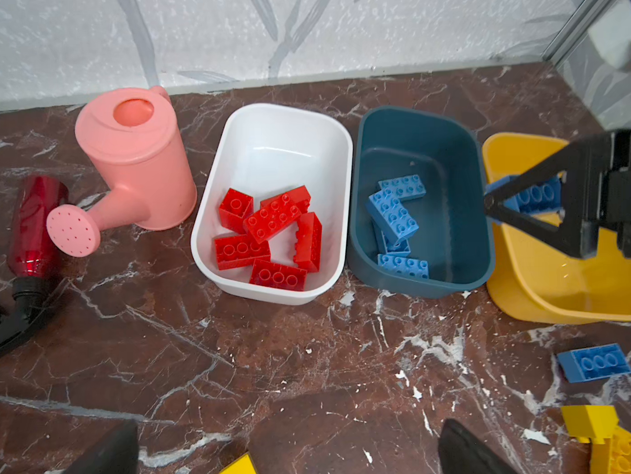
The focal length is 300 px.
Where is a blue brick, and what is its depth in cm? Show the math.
Position in the image: (597, 362)
Edge pixels: (563, 368), (625, 358)
Size in pixels = √((625 − 563)² + (368 − 358)²) = 63 px
Real size ≈ 7.3 cm
Distance from the camera = focal length × real size ÷ size in pixels = 300 × 7.3 ÷ 63 = 34.8 cm
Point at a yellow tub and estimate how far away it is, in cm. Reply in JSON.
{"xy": [543, 285], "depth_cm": 40.0}
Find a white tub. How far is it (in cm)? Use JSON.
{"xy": [285, 148], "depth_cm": 44.4}
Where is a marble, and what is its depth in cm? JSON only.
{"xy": [323, 383], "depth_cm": 33.2}
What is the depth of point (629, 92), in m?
0.552
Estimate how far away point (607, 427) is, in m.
0.308
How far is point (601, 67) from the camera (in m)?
0.585
